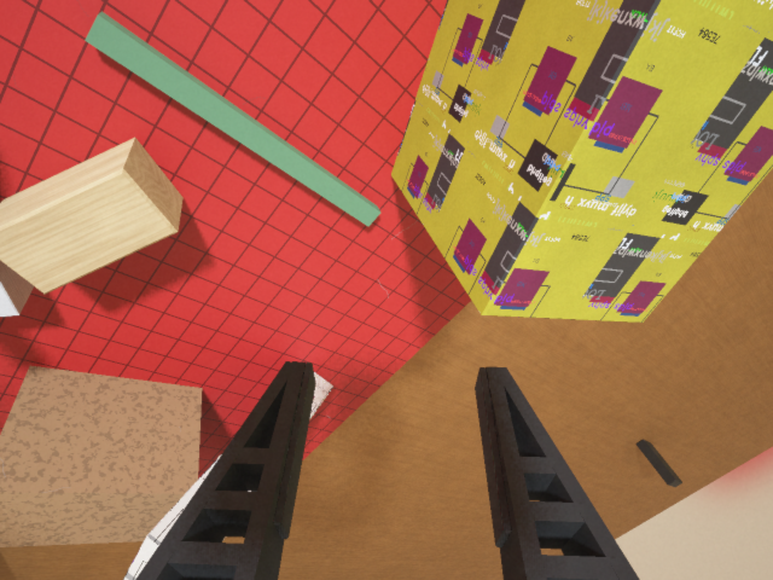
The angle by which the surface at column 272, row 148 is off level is 1 deg.
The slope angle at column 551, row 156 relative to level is 90 deg.
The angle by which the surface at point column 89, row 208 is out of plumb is 90 deg.
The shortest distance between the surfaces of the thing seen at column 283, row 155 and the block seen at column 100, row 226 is 26 millimetres.
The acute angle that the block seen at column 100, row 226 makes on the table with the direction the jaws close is 19 deg.
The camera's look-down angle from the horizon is 47 deg.
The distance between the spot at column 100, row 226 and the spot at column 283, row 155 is 82 millimetres.
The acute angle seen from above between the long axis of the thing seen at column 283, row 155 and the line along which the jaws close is 43 deg.
